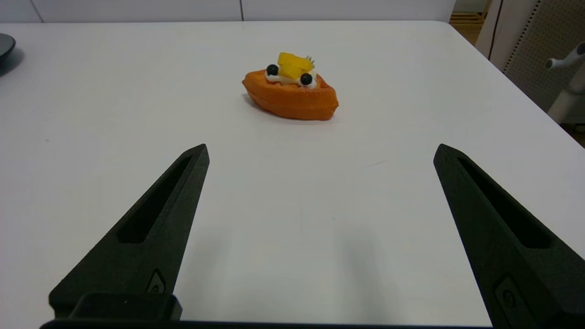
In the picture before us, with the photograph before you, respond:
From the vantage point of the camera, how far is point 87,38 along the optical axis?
540 millimetres

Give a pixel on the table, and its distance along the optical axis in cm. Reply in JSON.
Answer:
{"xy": [92, 114], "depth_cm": 33.4}

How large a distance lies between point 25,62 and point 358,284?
0.582m

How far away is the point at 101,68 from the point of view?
0.434m

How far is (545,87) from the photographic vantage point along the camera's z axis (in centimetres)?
121.3

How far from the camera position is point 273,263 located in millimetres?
184

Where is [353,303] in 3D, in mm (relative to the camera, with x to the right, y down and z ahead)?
(34, 76, 164)

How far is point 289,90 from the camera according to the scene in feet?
0.960

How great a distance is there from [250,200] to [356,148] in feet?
0.370

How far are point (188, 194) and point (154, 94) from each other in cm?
31.3

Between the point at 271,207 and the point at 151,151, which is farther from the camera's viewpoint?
the point at 151,151

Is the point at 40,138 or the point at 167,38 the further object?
the point at 167,38

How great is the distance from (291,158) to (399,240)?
0.115 metres

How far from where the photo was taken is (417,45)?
495 mm

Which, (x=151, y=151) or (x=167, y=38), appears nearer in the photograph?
(x=151, y=151)

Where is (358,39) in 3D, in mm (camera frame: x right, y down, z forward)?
(115, -222, 515)

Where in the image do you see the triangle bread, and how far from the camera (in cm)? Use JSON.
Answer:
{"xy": [291, 88], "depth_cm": 29.4}

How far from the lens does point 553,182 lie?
238 millimetres

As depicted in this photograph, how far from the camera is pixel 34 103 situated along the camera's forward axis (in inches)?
13.89
